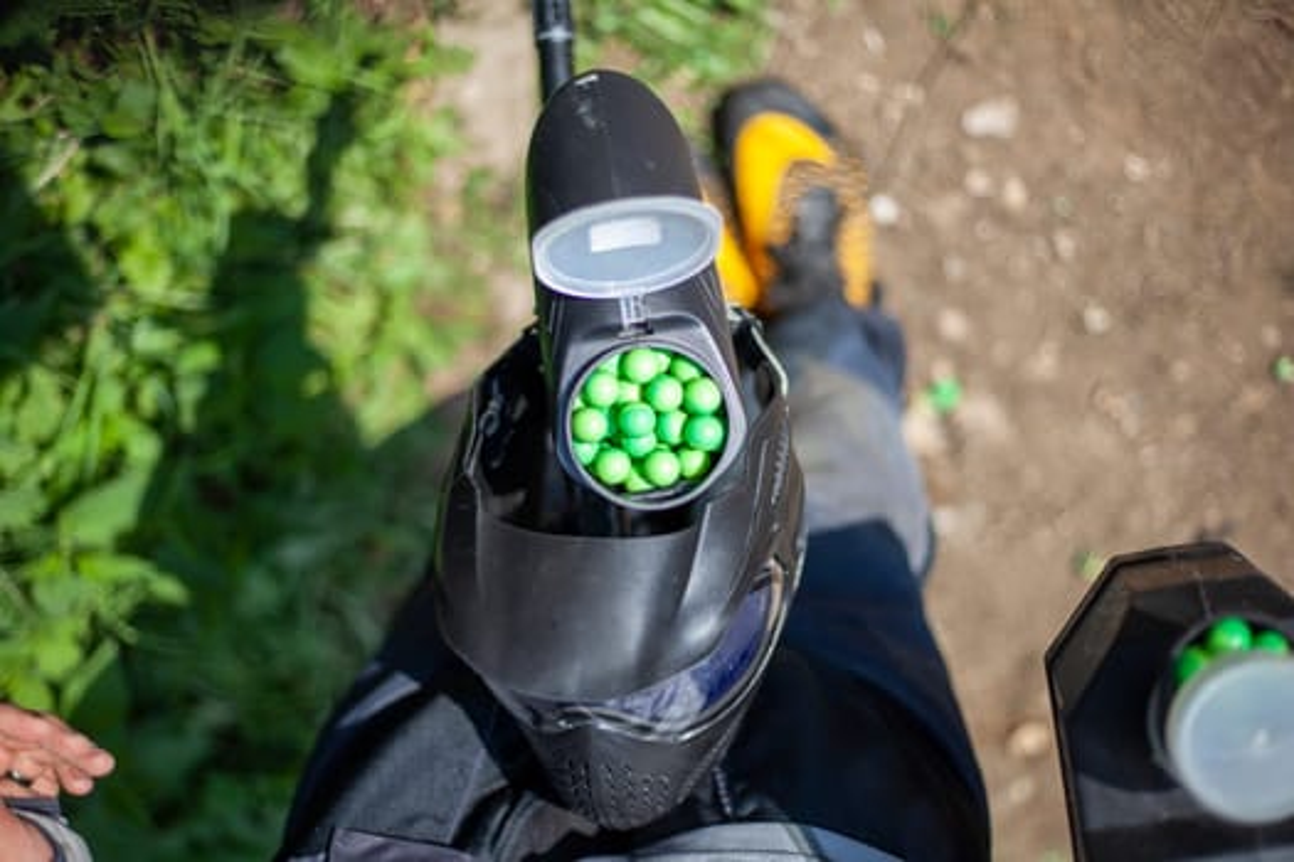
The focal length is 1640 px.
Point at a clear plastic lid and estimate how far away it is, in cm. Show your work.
Location: (627, 247)
Opposite edges: (536, 262), (720, 230)
Size in the image = √((720 − 536)² + (262 − 230)²) = 187 px
Physical size ≈ 8.8 cm
Distance from the camera = focal length × physical size ÷ size in the image = 1640 × 8.8 ÷ 187 = 77.2 cm
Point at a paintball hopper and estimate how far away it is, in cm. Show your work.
Location: (632, 299)
Opposite edges: (592, 72), (661, 506)
Size in the image = √((661 − 592)² + (506 − 72)²) = 439 px
Physical size ≈ 20.9 cm
Distance from the camera = focal length × physical size ÷ size in the image = 1640 × 20.9 ÷ 439 = 78.1 cm
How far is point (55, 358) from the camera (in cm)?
112.8
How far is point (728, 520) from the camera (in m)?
0.748
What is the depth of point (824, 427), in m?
1.086
